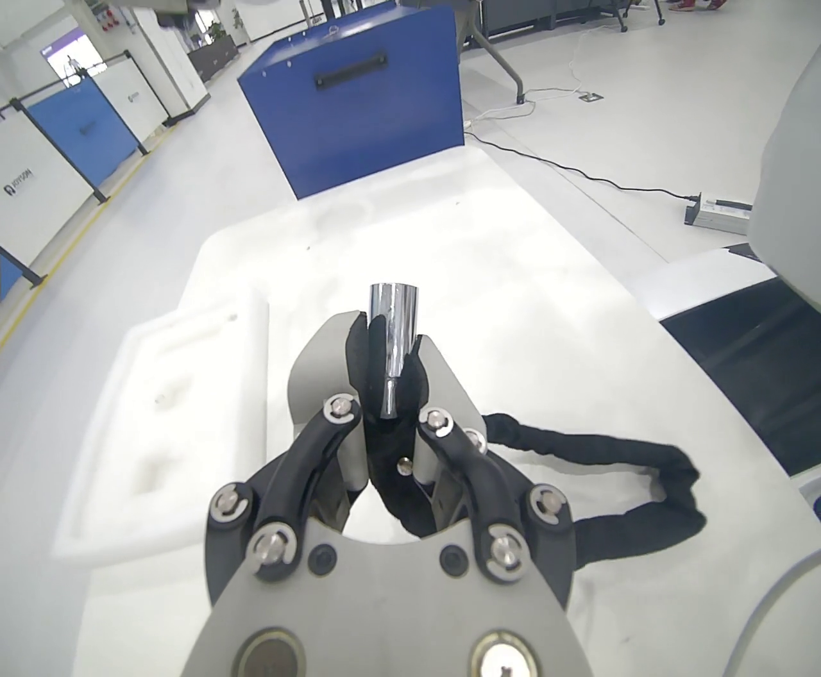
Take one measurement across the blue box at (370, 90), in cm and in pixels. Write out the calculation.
Real size ≈ 40.1 cm
Opposite edges: (261, 127), (457, 62)
Apparent size = √((457 − 261)² + (127 − 62)²) = 206 px
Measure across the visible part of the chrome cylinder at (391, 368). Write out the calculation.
Real size ≈ 5.0 cm
Opposite edges: (390, 417), (394, 283)
Apparent size = √((394 − 390)² + (417 − 283)²) = 134 px
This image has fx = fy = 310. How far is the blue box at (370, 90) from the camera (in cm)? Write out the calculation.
Depth = focal length × real size ÷ apparent size = 310 × 40.1 ÷ 206 = 60.3 cm
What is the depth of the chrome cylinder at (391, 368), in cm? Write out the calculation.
Depth = focal length × real size ÷ apparent size = 310 × 5.0 ÷ 134 = 11.6 cm
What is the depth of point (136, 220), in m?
2.557
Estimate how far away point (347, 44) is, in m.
0.514
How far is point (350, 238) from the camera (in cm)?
50.3
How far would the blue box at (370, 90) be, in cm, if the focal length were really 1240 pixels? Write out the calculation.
Depth = focal length × real size ÷ apparent size = 1240 × 40.1 ÷ 206 = 241.4 cm
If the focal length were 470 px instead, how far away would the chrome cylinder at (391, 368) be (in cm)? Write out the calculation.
Depth = focal length × real size ÷ apparent size = 470 × 5.0 ÷ 134 = 17.5 cm
